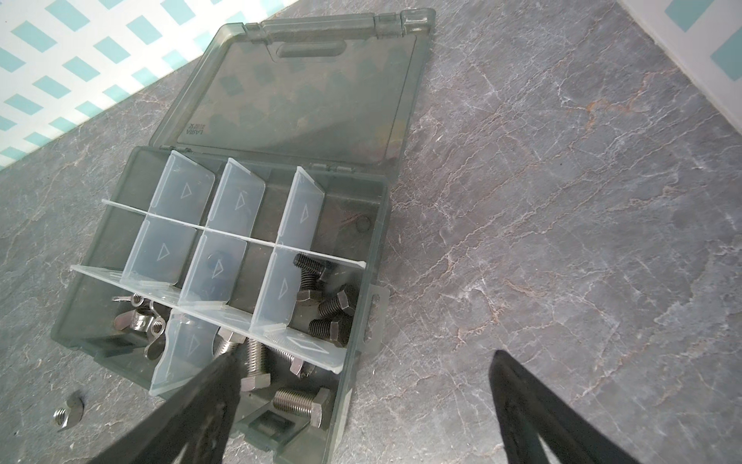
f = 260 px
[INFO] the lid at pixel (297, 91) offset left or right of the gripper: Left by 8 cm.
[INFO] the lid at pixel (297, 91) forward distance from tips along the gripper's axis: 29 cm.
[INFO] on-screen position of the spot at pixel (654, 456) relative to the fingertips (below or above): Below.
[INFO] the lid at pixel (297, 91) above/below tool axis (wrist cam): Up by 8 cm.
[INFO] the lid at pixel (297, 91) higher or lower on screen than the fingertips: Higher.
